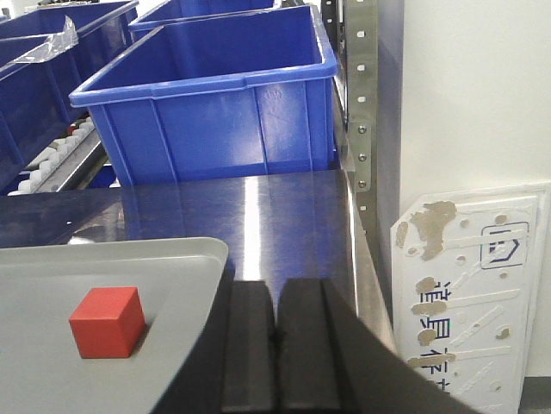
Operator: Find a bright red matte cube. Give the pixel, then the depth in millimetres. Not visible? Then just say 'null'.
Robot: (106, 322), 307 mm
